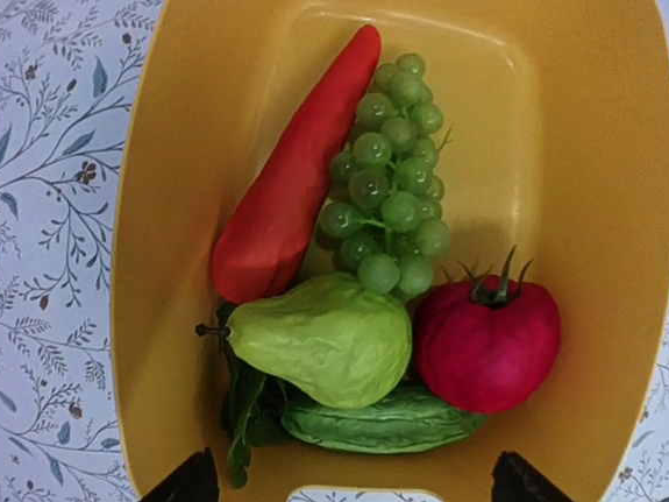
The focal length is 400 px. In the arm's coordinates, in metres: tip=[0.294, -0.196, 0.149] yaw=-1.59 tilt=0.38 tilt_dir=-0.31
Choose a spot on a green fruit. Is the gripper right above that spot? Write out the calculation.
Green fruit: at (335, 338)
Going straight down, the gripper lands at: (335, 379)
Error right in the picture ≈ 0.001 m
Error up in the picture ≈ 0.019 m
Picture right, in the arm's axes = (cos(yaw), sin(yaw)) = (cos(-1.59), sin(-1.59)) = (-0.019, -1.000)
Picture up, in the arm's axes = (-sin(yaw), cos(yaw)) = (1.000, -0.019)
Move = error right × picture right + error up × picture up = 0.001 × (-0.019, -1.000) + 0.019 × (1.000, -0.019) = (0.019, -0.001) m
New position = tip + move = (0.294, -0.196) + (0.019, -0.001) = (0.313, -0.197) m
Length of the move = √(0.019² + (-0.001)²) = 0.019 m
Lined up (within 0.02 m)? 0.019 < 0.02, so yes
